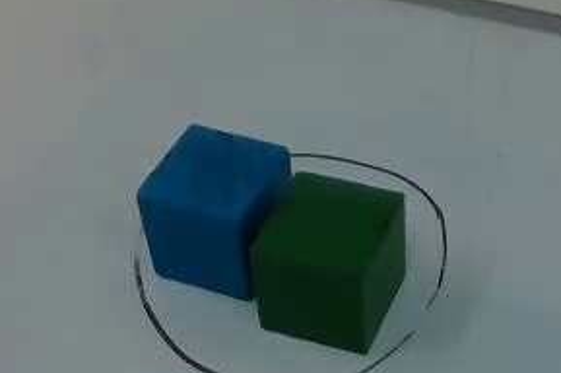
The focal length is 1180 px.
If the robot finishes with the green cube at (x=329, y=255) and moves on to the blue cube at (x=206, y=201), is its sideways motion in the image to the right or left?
left

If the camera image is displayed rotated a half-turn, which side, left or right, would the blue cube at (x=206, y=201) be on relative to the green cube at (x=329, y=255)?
right

